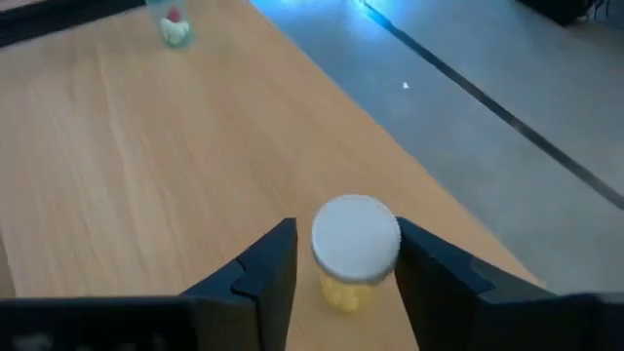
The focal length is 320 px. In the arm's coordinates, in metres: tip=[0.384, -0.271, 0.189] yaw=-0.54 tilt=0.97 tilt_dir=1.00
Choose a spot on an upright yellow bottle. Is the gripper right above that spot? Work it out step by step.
Upright yellow bottle: at (353, 253)
Spot straight below the gripper: (337, 272)
Gap right in the picture ≈ -0.002 m
Gap up in the picture ≈ -0.015 m, ignoring height (the point only appears above the landing spot because of the viewpoint)
Picture right, in the arm's axes = (cos(yaw), sin(yaw)) = (cos(-0.54), sin(-0.54)) = (0.858, -0.514)
Picture up, in the arm's axes = (-sin(yaw), cos(yaw)) = (0.514, 0.858)
Move = gap right × picture right + gap up × picture up = -0.002 × (0.858, -0.514) + (-0.015) × (0.514, 0.858) = (-0.009, -0.012) m
Target = tip + move = (0.384, -0.271) + (-0.009, -0.012) = (0.375, -0.283) m
Length of the move = √((-0.009)² + (-0.012)²) = 0.015 m
Lined up (within 0.02 m)? 0.015 < 0.02, so yes
